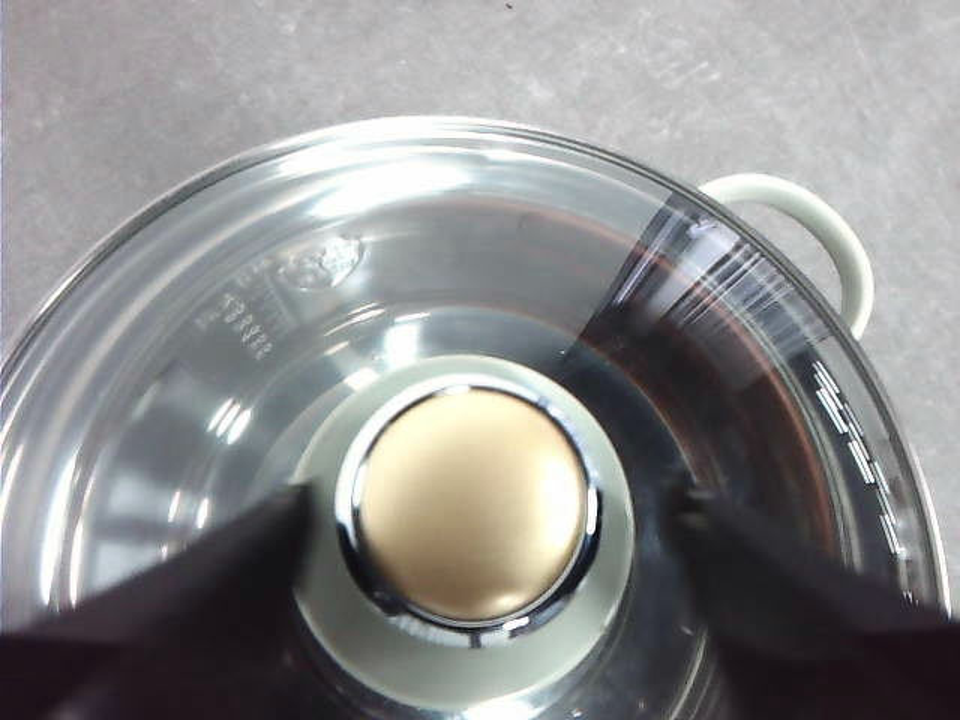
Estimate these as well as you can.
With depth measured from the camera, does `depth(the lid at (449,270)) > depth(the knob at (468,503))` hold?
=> yes
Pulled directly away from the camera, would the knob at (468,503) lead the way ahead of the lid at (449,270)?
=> no
